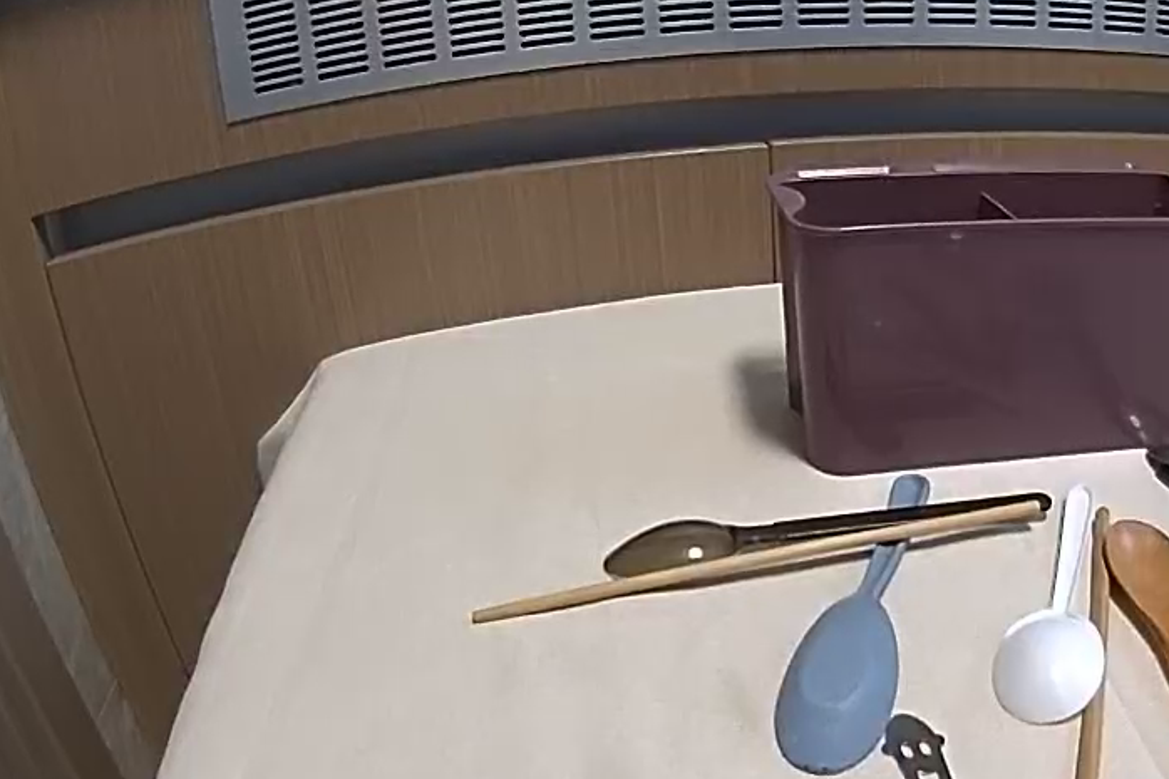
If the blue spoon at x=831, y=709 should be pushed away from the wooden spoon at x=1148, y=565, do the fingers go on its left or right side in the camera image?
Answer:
Right
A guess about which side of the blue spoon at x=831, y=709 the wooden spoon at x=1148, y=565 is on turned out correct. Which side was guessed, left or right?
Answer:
Right
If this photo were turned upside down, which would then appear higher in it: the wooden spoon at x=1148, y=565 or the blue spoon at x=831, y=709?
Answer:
The blue spoon
